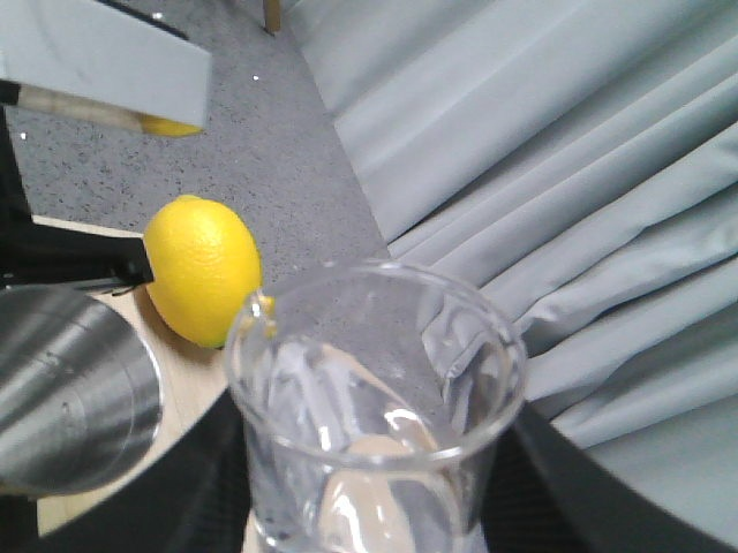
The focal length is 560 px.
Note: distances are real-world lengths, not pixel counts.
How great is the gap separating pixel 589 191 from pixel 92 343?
1.674 ft

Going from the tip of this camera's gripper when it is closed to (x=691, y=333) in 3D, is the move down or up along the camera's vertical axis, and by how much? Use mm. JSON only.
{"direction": "down", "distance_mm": 30}

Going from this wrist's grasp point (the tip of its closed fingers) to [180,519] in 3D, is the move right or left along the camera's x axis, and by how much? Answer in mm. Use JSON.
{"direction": "left", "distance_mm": 23}

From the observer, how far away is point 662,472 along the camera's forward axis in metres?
0.526

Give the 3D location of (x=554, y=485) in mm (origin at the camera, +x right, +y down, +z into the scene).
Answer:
(23, 28, 73)

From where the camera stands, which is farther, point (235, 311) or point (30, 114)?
point (30, 114)

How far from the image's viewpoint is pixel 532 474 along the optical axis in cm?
7.7

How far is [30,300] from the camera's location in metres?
0.126

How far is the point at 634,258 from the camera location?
20.32 inches

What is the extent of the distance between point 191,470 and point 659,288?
0.523m

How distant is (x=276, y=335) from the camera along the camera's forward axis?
0.107m

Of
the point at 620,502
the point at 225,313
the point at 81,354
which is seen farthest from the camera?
the point at 225,313

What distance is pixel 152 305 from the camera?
1.090 ft

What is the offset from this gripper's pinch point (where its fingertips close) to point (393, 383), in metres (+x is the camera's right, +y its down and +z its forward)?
(0.004, -0.006, 0.003)

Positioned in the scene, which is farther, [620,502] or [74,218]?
[74,218]

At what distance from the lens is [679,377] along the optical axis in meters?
0.505

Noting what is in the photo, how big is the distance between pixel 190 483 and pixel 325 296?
0.044 meters

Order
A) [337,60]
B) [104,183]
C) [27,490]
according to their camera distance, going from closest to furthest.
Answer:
[27,490], [104,183], [337,60]

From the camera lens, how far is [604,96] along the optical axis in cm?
59.0

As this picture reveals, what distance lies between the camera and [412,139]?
2.227 ft

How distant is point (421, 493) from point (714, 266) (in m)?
0.495

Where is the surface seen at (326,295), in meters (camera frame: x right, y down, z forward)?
(-0.009, 0.006, 0.110)

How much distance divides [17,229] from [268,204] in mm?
364

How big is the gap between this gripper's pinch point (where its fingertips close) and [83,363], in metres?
0.073

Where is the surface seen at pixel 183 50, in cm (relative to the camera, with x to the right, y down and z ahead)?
(-4.8, -5.4, 14.4)

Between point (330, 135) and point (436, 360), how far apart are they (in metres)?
0.632

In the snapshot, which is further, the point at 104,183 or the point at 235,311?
the point at 104,183
